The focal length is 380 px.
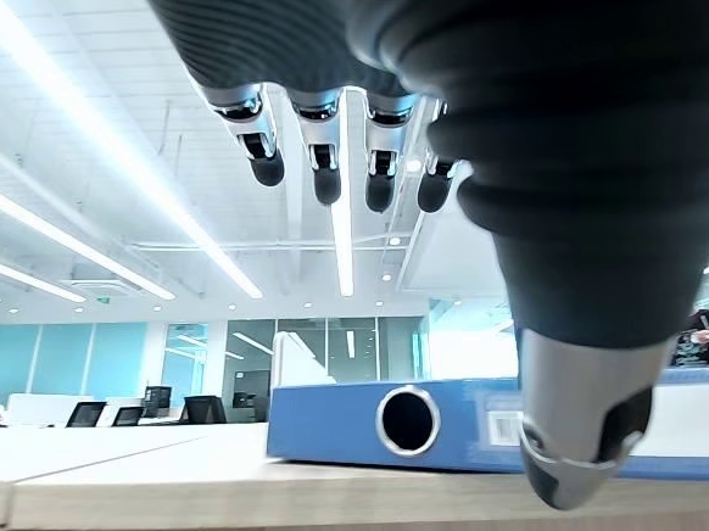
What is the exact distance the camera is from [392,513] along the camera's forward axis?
5.90 inches

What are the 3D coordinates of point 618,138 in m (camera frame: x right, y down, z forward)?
(0.031, -0.015, 0.047)

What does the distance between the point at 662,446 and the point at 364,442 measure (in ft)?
0.370

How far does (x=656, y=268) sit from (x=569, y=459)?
0.044 m

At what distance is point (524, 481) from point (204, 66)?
0.569 feet

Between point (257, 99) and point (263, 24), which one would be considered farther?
point (257, 99)

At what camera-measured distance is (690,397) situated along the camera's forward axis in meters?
0.134

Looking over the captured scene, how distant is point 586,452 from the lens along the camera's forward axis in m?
0.071

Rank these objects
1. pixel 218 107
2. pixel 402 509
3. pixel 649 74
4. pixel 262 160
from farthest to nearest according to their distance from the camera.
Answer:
pixel 262 160 → pixel 402 509 → pixel 218 107 → pixel 649 74

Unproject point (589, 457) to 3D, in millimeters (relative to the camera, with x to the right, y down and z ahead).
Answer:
(46, 37, 72)

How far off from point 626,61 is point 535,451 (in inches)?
2.80

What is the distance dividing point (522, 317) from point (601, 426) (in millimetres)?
25

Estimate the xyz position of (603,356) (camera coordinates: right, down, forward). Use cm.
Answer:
(4.0, 1.5, 6.0)

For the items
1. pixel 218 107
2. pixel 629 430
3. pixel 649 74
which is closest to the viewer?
pixel 649 74

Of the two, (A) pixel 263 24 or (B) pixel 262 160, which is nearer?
(A) pixel 263 24

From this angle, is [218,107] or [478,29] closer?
[478,29]

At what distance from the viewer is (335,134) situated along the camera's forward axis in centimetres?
16.9

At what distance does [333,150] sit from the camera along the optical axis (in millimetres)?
178

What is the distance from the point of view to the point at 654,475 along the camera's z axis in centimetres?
13.0

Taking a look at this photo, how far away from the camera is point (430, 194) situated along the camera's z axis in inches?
7.05

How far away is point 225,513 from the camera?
0.153m

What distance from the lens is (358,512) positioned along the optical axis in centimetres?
15.1

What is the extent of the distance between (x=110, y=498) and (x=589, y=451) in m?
0.179
